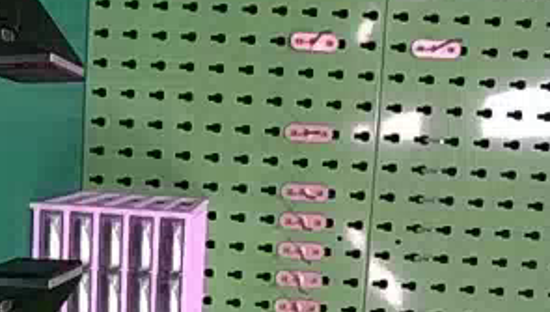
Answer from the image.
distance camera the spot at pixel <308, 71>
Use m. Reply in plain English.
Somewhere near 0.689 m.
Let me know the depth of the spot at pixel <258, 225>. Use m. Reply in plain English.
Around 0.682 m.
What's the depth of the spot at pixel <437, 221> in this frame? Use m. Reply in plain English.
I'd estimate 0.688 m.
Checking: how far is the spot at pixel <487, 309> from my camera right now? Use m. Reply in plain English.
Roughly 0.695 m from the viewpoint.
Estimate the distance between the camera and the spot at pixel <235, 176>. Use m. Reply in plain English.
0.679 m, roughly.
depth of the spot at pixel <120, 42>
Use m. Reply in plain English.
I'd estimate 0.669 m.
Where along the depth axis is the spot at pixel <422, 215>, counting from the camera? Use m. Reply in plain English.
0.687 m.
